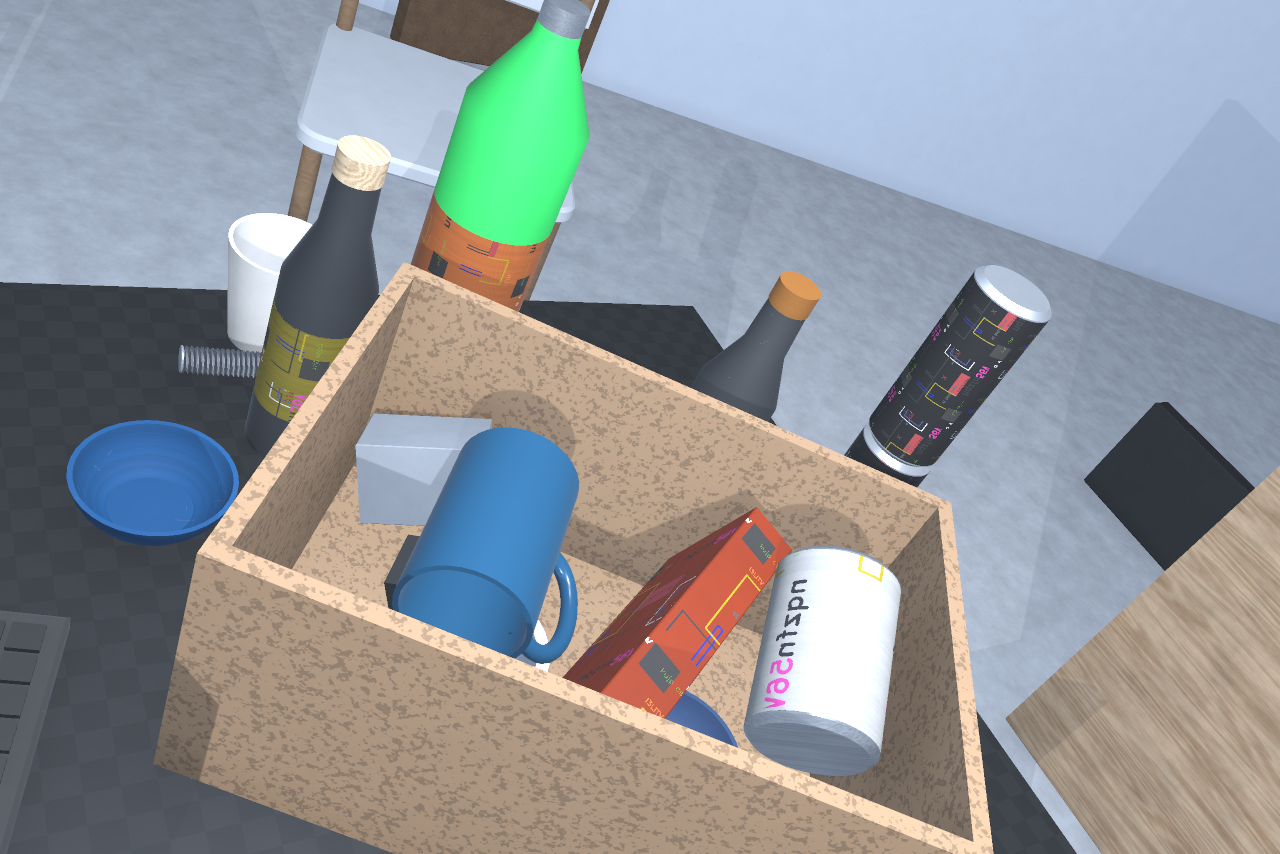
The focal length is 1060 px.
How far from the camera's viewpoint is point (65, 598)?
0.589 m

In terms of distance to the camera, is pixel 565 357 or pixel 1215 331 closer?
pixel 565 357

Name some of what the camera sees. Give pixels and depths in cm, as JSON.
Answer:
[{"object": "bottle", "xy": [510, 162], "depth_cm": 69.3}, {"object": "mug", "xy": [498, 542], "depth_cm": 51.3}]

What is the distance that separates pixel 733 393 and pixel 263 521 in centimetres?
33.6

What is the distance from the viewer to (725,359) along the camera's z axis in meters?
0.727

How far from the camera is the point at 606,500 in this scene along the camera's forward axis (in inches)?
28.43

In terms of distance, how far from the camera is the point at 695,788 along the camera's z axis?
0.483 m

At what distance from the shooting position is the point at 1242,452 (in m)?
3.188

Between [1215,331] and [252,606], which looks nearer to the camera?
[252,606]

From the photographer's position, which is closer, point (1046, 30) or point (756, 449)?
point (756, 449)

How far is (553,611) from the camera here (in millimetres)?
715

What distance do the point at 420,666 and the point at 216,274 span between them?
1689 millimetres

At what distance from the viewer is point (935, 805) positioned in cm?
53.6

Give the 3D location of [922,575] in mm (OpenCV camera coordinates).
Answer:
(176, 93, 662)

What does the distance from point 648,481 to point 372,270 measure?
22.2 centimetres

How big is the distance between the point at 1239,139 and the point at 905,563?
3.659 meters

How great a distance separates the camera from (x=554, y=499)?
55.8 cm

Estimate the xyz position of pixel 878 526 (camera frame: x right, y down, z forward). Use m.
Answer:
(0.157, 0.066, 0.699)
